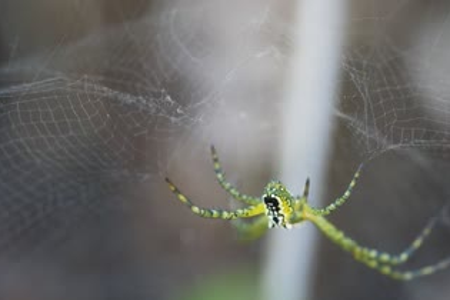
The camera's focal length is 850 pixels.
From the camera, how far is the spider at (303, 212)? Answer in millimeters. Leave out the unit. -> 67
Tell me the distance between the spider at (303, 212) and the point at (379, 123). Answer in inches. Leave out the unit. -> 0.4
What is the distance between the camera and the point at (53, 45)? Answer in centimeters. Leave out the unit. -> 9.7
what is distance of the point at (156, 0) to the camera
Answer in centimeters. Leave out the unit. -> 10.0
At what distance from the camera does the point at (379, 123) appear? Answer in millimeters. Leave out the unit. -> 68
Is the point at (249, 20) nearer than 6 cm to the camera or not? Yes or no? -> No.
